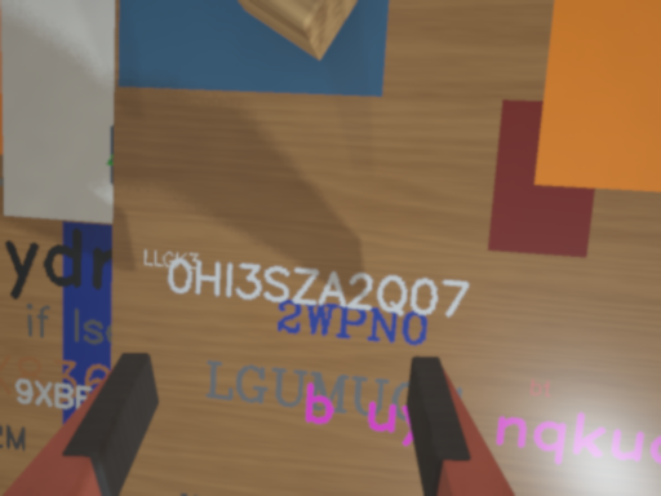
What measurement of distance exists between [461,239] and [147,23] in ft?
0.386

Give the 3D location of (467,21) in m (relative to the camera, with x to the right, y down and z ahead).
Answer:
(0.040, -0.065, 0.137)

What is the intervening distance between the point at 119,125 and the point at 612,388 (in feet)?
0.567

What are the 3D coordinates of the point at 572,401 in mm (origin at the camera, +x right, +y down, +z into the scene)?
(73, 46, 144)

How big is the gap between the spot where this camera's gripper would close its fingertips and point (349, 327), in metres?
0.041

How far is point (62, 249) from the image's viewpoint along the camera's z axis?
16.0cm

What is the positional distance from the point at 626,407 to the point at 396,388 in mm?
68

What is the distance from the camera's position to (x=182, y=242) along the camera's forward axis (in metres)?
0.154

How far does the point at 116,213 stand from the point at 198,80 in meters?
0.051

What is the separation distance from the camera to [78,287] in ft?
0.527

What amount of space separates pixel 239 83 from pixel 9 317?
113 millimetres

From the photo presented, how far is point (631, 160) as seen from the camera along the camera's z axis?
135mm

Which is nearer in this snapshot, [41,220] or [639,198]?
[639,198]

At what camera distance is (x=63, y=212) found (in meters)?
0.158

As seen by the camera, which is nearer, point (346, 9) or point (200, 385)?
point (346, 9)

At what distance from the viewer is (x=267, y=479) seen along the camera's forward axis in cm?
15.9

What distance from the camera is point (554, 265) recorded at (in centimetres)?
14.1

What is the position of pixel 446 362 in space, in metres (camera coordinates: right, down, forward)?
(0.036, 0.036, 0.148)

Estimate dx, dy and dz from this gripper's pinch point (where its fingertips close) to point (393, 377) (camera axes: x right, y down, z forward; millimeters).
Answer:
(31, 9, 37)

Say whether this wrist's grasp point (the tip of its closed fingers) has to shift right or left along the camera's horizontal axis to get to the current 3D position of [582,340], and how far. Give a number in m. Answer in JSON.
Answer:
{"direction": "right", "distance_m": 0.087}

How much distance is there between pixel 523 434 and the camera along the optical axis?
0.147 metres

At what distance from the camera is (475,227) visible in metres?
0.142

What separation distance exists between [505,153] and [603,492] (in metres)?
0.108
